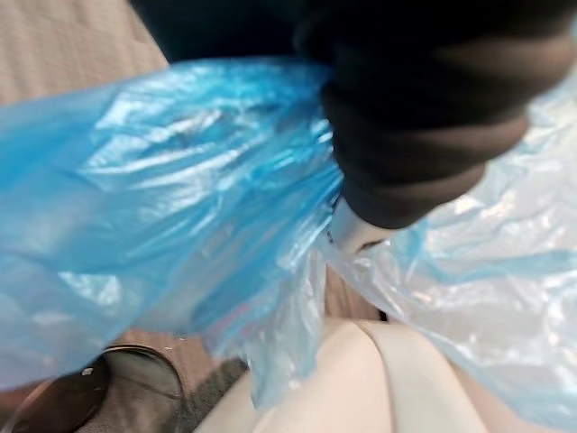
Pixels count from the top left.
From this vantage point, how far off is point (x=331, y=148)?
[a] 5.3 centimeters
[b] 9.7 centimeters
[b]
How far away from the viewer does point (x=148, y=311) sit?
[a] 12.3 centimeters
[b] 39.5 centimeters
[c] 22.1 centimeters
[a]
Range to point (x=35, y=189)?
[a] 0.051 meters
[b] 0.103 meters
[b]
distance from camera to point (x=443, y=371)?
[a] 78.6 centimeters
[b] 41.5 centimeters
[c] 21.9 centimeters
[a]
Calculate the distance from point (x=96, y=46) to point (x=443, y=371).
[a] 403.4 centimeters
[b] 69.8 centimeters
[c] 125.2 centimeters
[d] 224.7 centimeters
[c]
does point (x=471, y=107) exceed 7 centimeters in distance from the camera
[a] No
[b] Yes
[a]
